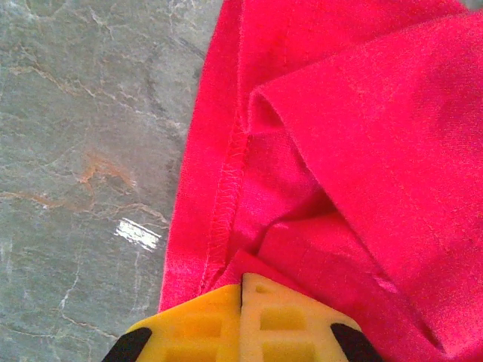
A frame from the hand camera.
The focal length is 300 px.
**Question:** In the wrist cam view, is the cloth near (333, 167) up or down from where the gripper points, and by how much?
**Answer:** Up: 4.3 cm

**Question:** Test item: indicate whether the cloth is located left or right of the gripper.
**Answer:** Right

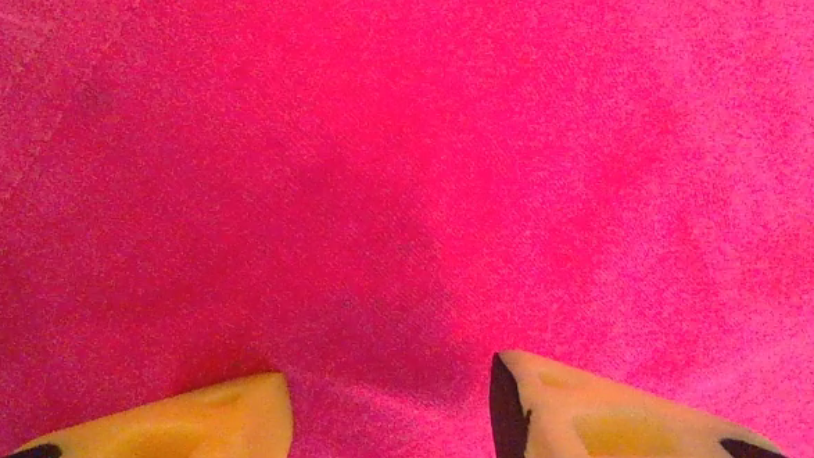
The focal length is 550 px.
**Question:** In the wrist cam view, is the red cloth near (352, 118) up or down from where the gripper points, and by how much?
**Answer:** Up: 4.2 cm

